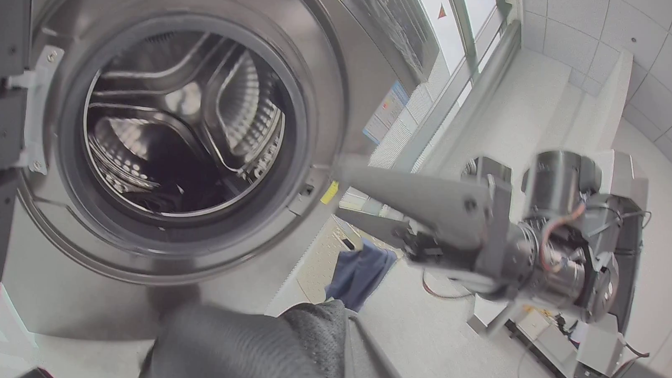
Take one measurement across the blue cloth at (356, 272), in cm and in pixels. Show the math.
True size ≈ 15.1 cm
Edge pixels: (336, 263), (378, 283)
Apparent size = √((378 - 336)² + (283 - 263)²) = 47 px
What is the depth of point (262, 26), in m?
0.190
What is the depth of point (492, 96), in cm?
195.6
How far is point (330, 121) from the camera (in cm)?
31.7
